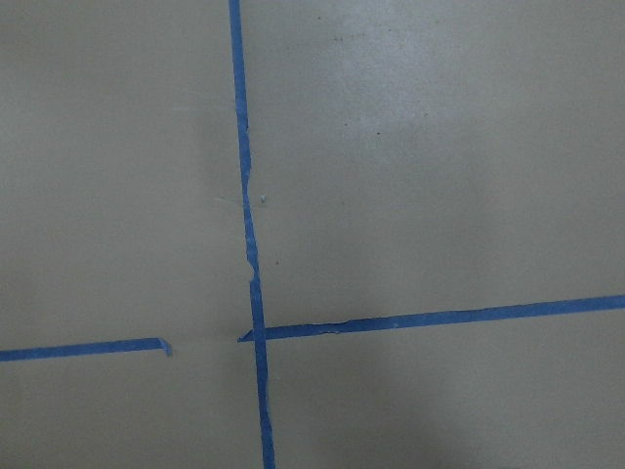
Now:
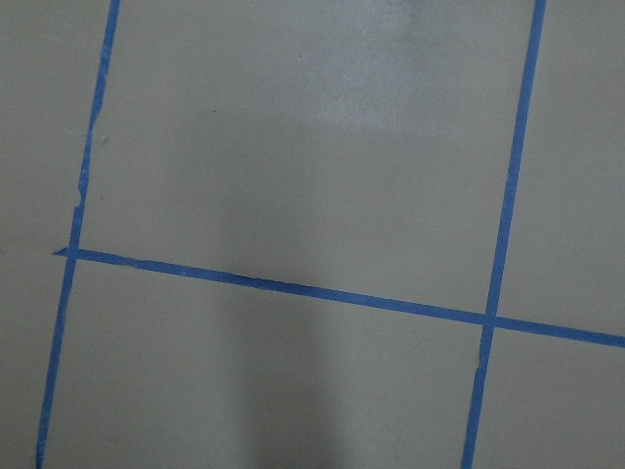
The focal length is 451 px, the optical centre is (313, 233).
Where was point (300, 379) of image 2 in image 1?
[577, 419]
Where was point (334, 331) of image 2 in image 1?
[601, 349]
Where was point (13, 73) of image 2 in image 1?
[146, 157]
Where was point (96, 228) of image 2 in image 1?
[279, 299]
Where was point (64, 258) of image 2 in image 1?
[252, 343]
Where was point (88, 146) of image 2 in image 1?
[247, 210]
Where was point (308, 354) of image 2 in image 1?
[577, 385]
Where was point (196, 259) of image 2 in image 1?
[405, 305]
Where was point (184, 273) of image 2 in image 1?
[395, 324]
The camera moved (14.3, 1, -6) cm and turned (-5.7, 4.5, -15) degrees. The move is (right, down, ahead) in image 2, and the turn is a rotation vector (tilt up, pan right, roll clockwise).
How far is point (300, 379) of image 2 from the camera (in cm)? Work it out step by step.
In image 1: (577, 419)
Lens distortion: small
Without the rotation = (577, 419) rotated by (5.7, -4.5, 15) degrees = (476, 415)
Disparity in x = 476 − 300 = 176 px
Pixels from centre = 476 − 313 = 163 px
Depth = (focal length × move right − pixels from centre × move ahead) / disparity = (451 × 14.3 − 163 × (-6)) / 176 = (6449.3 − (-978)) / 176 = 7427.3 / 176 = 42.2 cm
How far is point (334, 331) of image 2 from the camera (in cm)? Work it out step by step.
In image 1: (601, 349)
Lens distortion: small
Without the rotation = (601, 349) rotated by (5.7, -4.5, 15) degrees = (516, 360)
Disparity in x = 516 − 334 = 182 px
Pixels from centre = 516 − 313 = 203 px
Depth = (focal length × move right − pixels from centre × move ahead) / disparity = (451 × 14.3 − 203 × (-6)) / 182 = (6449.3 − (-1218)) / 182 = 7667.3 / 182 = 42.1 cm
